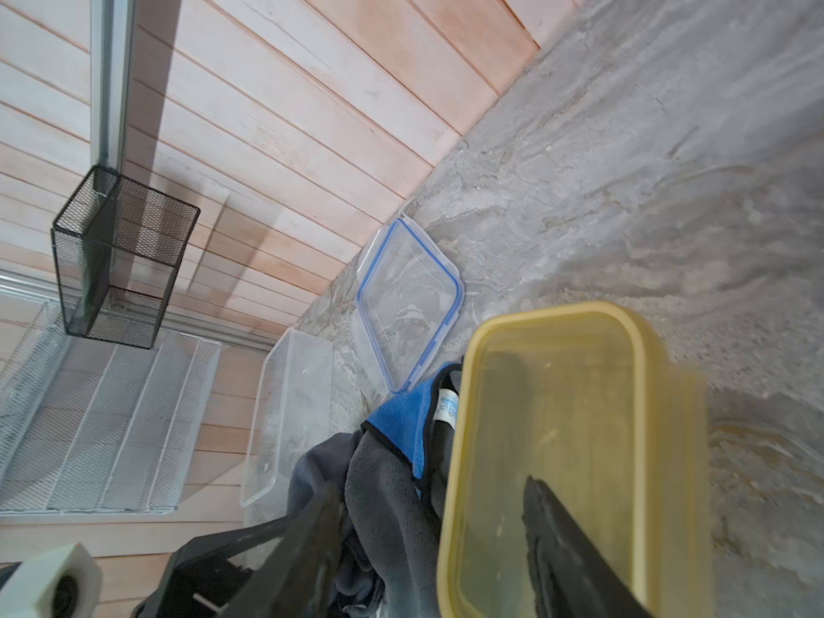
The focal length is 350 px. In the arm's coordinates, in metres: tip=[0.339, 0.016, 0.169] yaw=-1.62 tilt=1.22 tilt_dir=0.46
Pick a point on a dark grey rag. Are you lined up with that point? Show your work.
Dark grey rag: pixel (398, 526)
Going straight down, the gripper lands at: (691, 507)
Error right in the picture ≈ -0.226 m
Error up in the picture ≈ -0.016 m
Picture right, in the arm's axes = (cos(yaw), sin(yaw)) = (cos(-1.62), sin(-1.62)) = (-0.049, -0.999)
Picture up, in the arm's axes = (-sin(yaw), cos(yaw)) = (0.999, -0.049)
Move = error right * picture right + error up * picture up = -0.226 * (-0.049, -0.999) + (-0.016) * (0.999, -0.049) = (-0.005, 0.227) m
Target = tip + move = (0.339, 0.016) + (-0.005, 0.227) = (0.334, 0.243) m
Length of the move = sqrt((-0.005)^2 + 0.227^2) = 0.227 m
Lined up (within 0.02 m)? 0.227 >= 0.02, so no
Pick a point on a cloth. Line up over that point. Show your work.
Cloth: pixel (323, 464)
Going straight down, the gripper lands at: (691, 507)
Error right in the picture ≈ -0.329 m
Error up in the picture ≈ 0.036 m
Picture right, in the arm's axes = (cos(yaw), sin(yaw)) = (cos(-1.62), sin(-1.62)) = (-0.049, -0.999)
Picture up, in the arm's axes = (-sin(yaw), cos(yaw)) = (0.999, -0.049)
Move = error right * picture right + error up * picture up = -0.329 * (-0.049, -0.999) + 0.036 * (0.999, -0.049) = (0.052, 0.327) m
Target = tip + move = (0.339, 0.016) + (0.052, 0.327) = (0.391, 0.343) m
Length of the move = sqrt(0.052^2 + 0.327^2) = 0.331 m
Already lined up (within 0.02 m)? 0.331 >= 0.02, so no
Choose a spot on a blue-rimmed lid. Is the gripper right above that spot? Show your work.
Blue-rimmed lid: pixel (409, 297)
Going straight down, the gripper lands at: (691, 507)
Error right in the picture ≈ -0.268 m
Error up in the picture ≈ 0.233 m
Picture right, in the arm's axes = (cos(yaw), sin(yaw)) = (cos(-1.62), sin(-1.62)) = (-0.049, -0.999)
Picture up, in the arm's axes = (-sin(yaw), cos(yaw)) = (0.999, -0.049)
Move = error right * picture right + error up * picture up = -0.268 * (-0.049, -0.999) + 0.233 * (0.999, -0.049) = (0.246, 0.256) m
Target = tip + move = (0.339, 0.016) + (0.246, 0.256) = (0.585, 0.272) m
Length of the move = sqrt(0.246^2 + 0.256^2) = 0.355 m
Lined up (within 0.02 m)? 0.355 >= 0.02, so no
